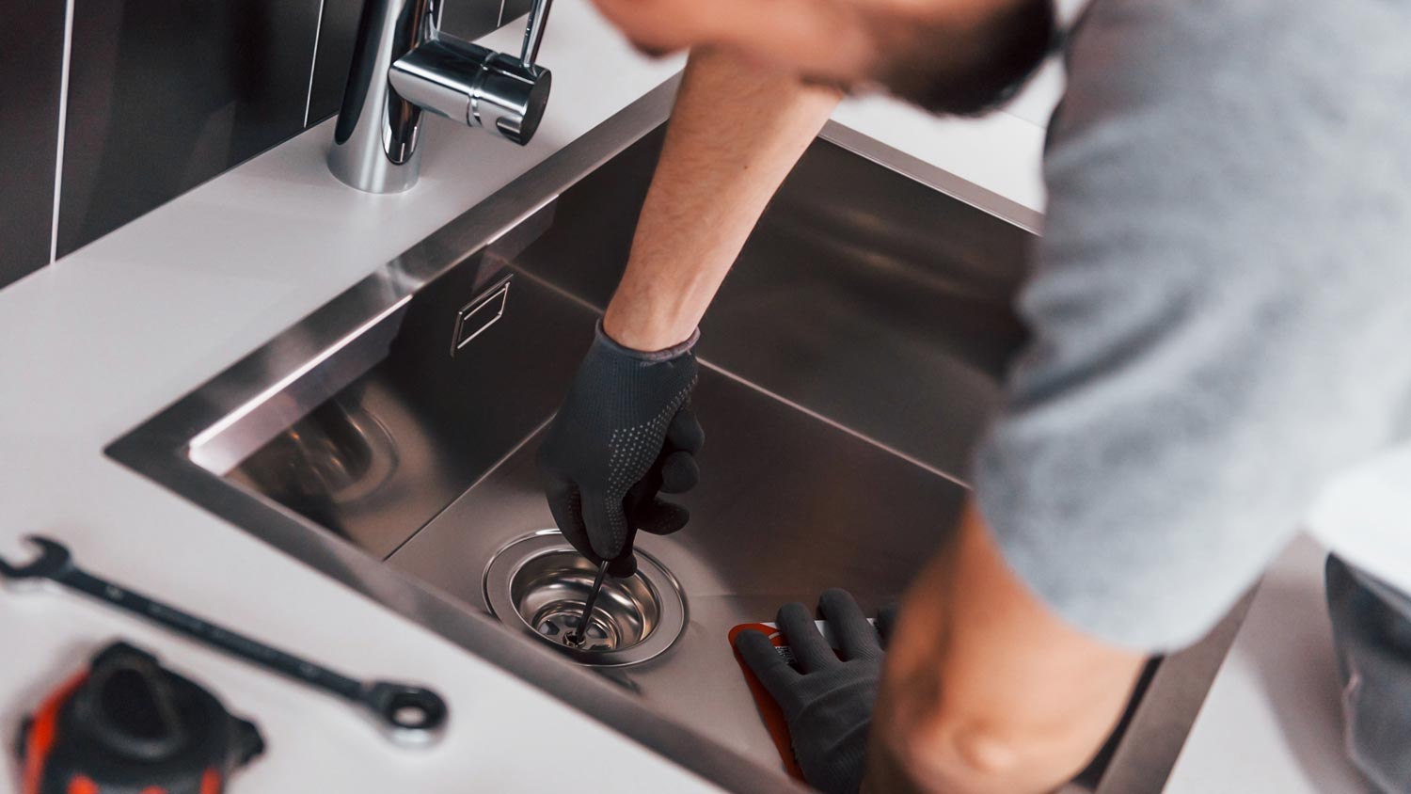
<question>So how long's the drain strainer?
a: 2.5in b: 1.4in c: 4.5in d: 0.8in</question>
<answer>c: 4.5in</answer>
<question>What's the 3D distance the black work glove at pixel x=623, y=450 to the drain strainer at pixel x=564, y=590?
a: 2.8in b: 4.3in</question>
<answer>b: 4.3in</answer>
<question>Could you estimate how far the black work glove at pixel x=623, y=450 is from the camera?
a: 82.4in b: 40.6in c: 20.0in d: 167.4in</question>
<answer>b: 40.6in</answer>
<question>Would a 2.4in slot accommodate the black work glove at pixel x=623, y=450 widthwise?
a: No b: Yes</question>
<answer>a: No</answer>
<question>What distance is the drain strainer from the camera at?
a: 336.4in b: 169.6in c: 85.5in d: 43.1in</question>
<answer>d: 43.1in</answer>
